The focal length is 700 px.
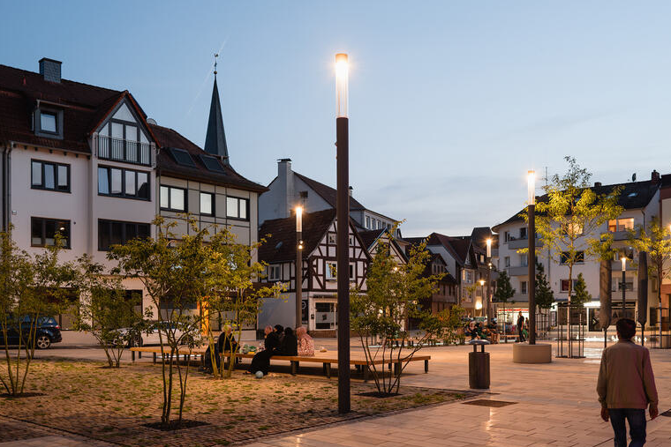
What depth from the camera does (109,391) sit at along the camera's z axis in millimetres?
14742

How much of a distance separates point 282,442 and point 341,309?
9.01 ft

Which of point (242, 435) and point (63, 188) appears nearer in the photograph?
point (242, 435)

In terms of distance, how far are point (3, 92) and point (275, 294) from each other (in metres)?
27.2

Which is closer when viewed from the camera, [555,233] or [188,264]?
[188,264]

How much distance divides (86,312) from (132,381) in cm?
266

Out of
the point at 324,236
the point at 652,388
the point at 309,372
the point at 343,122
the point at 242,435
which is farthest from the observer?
the point at 324,236

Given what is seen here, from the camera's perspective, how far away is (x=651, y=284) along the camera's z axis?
69127 millimetres

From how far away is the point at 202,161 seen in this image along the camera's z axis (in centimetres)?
4547

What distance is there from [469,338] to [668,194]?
34.7 m

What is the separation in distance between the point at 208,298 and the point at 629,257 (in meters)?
61.3

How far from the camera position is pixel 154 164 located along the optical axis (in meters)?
41.1

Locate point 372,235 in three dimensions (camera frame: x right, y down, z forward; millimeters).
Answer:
(3226, 1091, 61631)

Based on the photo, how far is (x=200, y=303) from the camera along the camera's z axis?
476 inches

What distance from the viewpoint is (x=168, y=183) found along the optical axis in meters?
42.0

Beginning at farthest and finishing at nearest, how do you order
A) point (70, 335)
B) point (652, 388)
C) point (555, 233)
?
point (70, 335) → point (555, 233) → point (652, 388)

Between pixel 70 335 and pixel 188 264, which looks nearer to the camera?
pixel 188 264

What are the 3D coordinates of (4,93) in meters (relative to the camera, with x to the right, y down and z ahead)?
(-17.08, -6.75, 37.18)

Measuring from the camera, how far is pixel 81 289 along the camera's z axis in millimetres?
18325

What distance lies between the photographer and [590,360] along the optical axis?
2311 centimetres

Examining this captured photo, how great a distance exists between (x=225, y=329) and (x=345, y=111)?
22.1 feet

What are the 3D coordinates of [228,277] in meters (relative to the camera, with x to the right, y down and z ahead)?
(-2.03, 1.02, 13.41)

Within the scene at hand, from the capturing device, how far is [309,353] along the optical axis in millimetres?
18322
